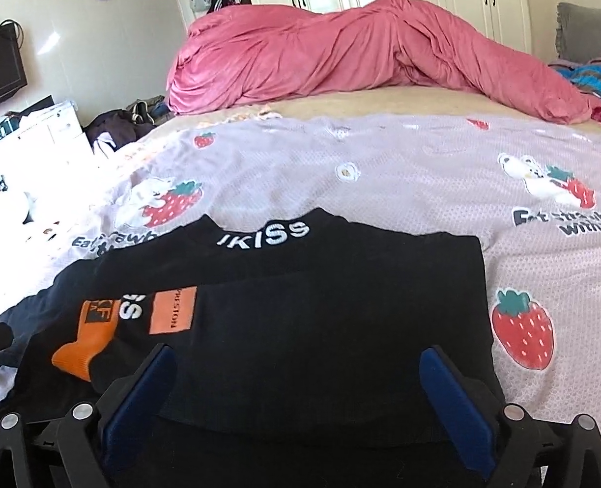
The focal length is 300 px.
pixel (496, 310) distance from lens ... 18.5 centimetres
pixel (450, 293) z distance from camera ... 19.2 centimetres
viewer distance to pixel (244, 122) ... 66.4 centimetres
